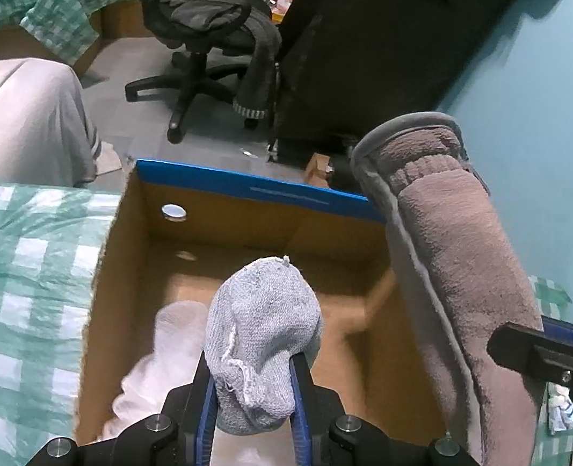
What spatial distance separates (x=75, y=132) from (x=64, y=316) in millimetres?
880

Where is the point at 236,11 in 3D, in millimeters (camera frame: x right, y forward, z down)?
(-129, 835, -680)

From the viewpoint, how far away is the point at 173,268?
282 mm

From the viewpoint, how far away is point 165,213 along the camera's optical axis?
256 millimetres

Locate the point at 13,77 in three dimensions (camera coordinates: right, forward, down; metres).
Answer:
(-0.746, 0.622, -0.485)

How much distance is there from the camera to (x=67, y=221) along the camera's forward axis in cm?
27.3

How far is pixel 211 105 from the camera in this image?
4.451 feet

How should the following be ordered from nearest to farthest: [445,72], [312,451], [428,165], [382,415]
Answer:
[312,451] < [428,165] < [382,415] < [445,72]

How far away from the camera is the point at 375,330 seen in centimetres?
28.9

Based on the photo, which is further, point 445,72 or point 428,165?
point 445,72

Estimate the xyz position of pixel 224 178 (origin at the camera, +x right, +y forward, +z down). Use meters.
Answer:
(-0.041, 0.219, -0.038)

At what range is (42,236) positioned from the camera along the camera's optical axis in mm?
257

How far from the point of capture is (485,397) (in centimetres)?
10.4

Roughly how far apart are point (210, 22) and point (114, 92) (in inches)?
27.29

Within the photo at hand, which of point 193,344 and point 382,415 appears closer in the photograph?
point 193,344

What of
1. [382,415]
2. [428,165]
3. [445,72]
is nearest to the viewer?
[428,165]

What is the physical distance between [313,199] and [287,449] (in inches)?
6.47

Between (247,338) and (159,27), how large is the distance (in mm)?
1076

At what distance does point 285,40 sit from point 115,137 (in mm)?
739

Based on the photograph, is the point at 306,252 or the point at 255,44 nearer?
the point at 306,252

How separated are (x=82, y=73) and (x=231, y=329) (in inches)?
68.02

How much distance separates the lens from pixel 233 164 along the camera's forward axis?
4.040 feet

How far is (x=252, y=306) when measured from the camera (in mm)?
102
